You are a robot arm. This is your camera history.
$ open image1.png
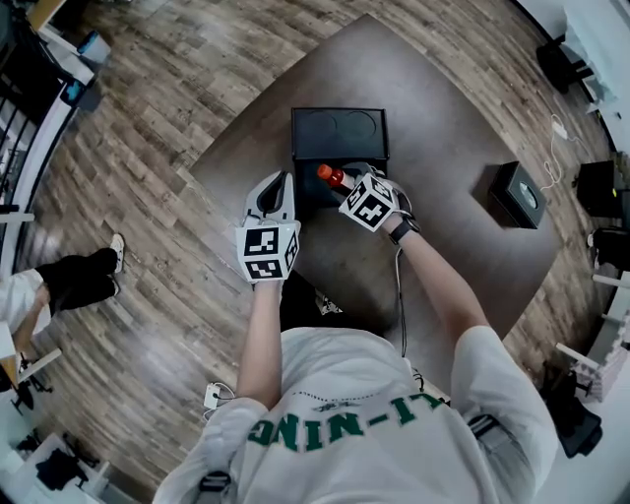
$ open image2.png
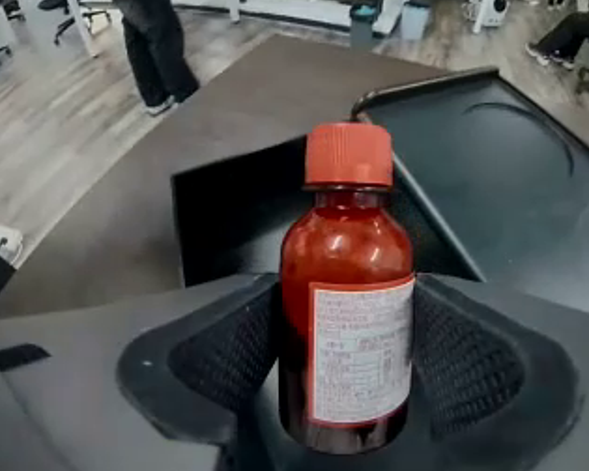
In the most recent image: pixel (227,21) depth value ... 2.2 m
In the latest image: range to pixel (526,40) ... 1.8 m
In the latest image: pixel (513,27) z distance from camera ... 2.0 m
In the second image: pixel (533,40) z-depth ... 1.8 m
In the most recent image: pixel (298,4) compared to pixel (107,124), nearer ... pixel (107,124)
